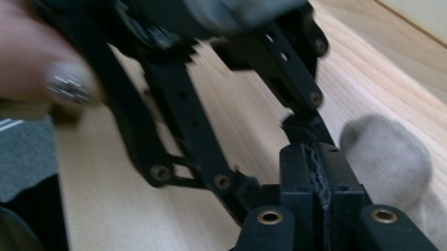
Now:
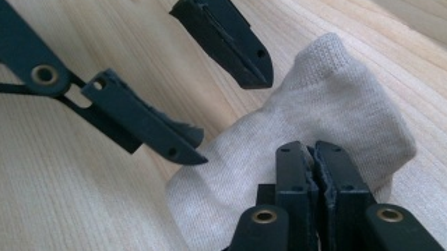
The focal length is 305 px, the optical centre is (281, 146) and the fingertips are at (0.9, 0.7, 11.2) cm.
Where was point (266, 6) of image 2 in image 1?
[342, 93]
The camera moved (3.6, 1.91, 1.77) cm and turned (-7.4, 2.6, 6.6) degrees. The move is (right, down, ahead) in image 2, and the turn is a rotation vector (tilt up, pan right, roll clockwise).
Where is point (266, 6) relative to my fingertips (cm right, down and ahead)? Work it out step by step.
In image 1: (342, 93)
Lens distortion: small
With the camera's turn undone = (342, 93) rotated by (7.4, -2.6, -6.6) degrees = (321, 46)
Disparity in x = 321 - 266 = 55 px
Pixels from centre = 321 - 281 = 40 px
Depth = (focal length × move right - pixels from centre × move ahead) / disparity = (305 × 3.6 - 40 × 1.77) / 55 = (1098 - 70.8) / 55 = 1027.2 / 55 = 18.7 cm
Right of the camera = (x - centre x) × depth / focal length = (266 - 281) × 18.7 / 305 = -0.9 cm
Down from the camera = (y - centre y) × depth / focal length = (6 - 146) × 18.7 / 305 = -8.6 cm
Offset = (right, down, depth) - fingertips = (-0.9, -8.6, 18.7) - (0.9, 0.7, 11.2) = (-1.8, -9.3, 7.5) cm
Is that point where the fingertips would close? no
